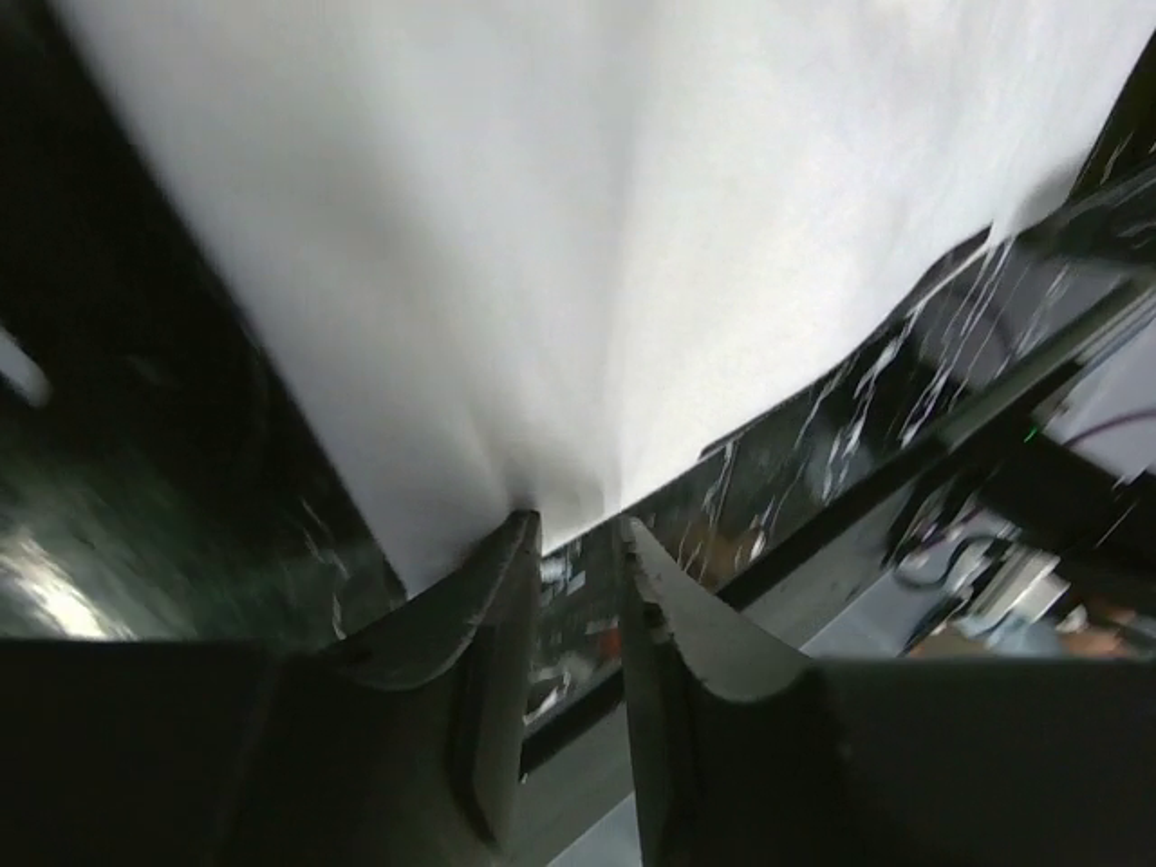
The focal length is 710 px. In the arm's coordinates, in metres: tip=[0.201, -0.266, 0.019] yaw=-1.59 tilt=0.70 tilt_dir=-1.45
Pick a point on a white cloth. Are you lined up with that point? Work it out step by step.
White cloth: pixel (531, 242)
Where the gripper would land if it went straight down: (540, 501)
Gap right in the picture ≈ 0.000 m
Gap up in the picture ≈ 0.063 m
Picture right, in the arm's axes = (cos(yaw), sin(yaw)) = (cos(-1.59), sin(-1.59)) = (-0.019, -1.000)
Picture up, in the arm's axes = (-sin(yaw), cos(yaw)) = (1.000, -0.019)
Move = gap right * picture right + gap up * picture up = 0.000 * (-0.019, -1.000) + 0.063 * (1.000, -0.019) = (0.063, -0.001) m
Target = tip + move = (0.201, -0.266) + (0.063, -0.001) = (0.264, -0.267) m
Distance to move = sqrt(0.063^2 + (-0.001)^2) = 0.063 m
Lined up (within 0.02 m)? 0.063 >= 0.02, so no
